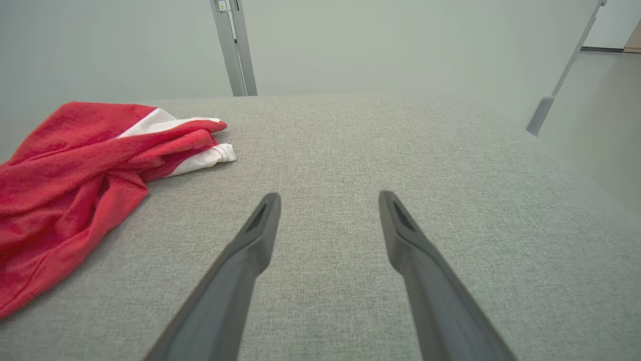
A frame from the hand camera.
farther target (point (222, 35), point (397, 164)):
point (222, 35)
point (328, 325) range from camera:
15.0 cm
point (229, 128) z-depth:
31.9 cm
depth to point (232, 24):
64.2 cm
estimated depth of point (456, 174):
25.2 cm
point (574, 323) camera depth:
14.7 cm
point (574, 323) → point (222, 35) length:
81.0 cm
